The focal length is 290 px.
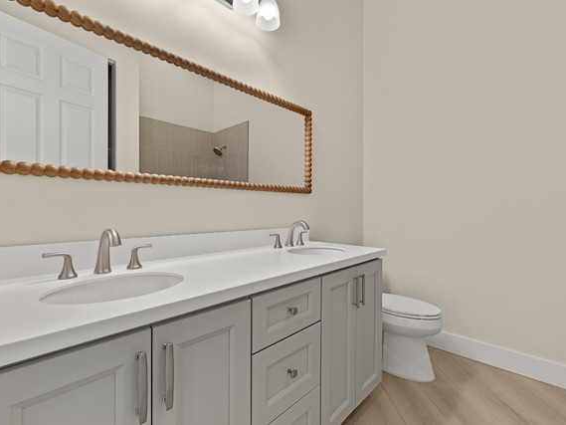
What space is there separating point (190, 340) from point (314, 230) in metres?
1.40

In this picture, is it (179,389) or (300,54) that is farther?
(300,54)

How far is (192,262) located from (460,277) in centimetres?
186

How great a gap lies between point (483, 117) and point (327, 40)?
120 cm

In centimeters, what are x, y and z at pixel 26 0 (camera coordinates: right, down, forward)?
(-79, -65, 88)

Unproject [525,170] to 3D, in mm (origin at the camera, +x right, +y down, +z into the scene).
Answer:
(1487, -256, 1813)

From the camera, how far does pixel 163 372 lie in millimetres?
645

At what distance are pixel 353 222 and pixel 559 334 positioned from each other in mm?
1384

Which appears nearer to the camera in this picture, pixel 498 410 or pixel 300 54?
pixel 498 410

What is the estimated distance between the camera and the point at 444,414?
1.46 meters

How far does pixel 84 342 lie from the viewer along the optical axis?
540 mm

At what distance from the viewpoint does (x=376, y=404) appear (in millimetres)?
1531

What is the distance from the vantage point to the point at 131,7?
112 cm

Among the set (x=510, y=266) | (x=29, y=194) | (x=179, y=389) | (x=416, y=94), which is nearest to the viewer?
(x=179, y=389)

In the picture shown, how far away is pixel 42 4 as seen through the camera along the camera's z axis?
2.94ft

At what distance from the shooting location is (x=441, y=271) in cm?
214

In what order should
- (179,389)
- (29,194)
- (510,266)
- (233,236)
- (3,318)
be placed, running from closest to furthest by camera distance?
(3,318)
(179,389)
(29,194)
(233,236)
(510,266)

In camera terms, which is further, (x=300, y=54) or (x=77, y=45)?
(x=300, y=54)

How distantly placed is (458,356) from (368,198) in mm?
1306

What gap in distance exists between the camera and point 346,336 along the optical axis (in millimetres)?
1280

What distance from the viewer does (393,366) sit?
1813mm

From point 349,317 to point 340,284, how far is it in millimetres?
178

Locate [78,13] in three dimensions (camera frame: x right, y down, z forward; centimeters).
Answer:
(-69, -67, 96)
